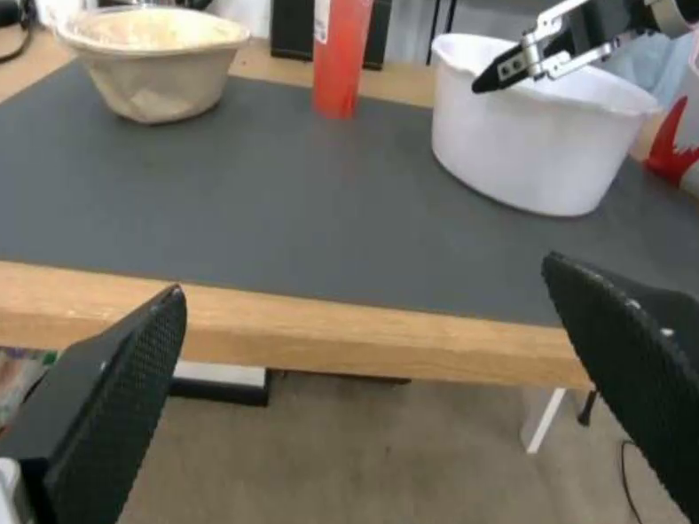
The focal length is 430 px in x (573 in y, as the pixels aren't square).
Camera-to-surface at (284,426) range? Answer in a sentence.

The depth of the surface at (284,426) is 120.7 centimetres.

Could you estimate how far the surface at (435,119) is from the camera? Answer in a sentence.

Seen from the camera, the surface at (435,119) lies at a depth of 48.1 centimetres.

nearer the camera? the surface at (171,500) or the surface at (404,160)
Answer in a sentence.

In the comparison between the surface at (171,500) and the surface at (404,160), the closer to the camera is the surface at (404,160).

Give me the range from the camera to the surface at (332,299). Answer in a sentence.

The estimated depth of the surface at (332,299) from the camera is 27.9 centimetres.

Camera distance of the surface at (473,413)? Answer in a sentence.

From the viewpoint of this photo, the surface at (473,413) is 138.6 centimetres away.

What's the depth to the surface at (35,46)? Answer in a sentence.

The picture puts the surface at (35,46) at a depth of 56.9 centimetres.

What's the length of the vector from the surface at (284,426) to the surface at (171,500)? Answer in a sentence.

The actual distance between the surface at (284,426) and the surface at (171,500) is close to 32.3 centimetres.

